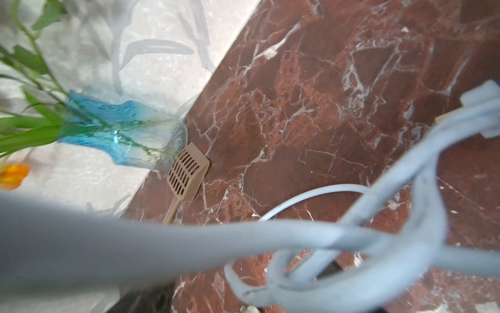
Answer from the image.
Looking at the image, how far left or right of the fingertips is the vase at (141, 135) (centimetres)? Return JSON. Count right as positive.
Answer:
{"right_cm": -20.3}
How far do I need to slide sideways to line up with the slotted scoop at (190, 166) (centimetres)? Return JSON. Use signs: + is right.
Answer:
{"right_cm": -10.8}
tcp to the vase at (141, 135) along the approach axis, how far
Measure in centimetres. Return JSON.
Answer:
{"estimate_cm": 25.9}
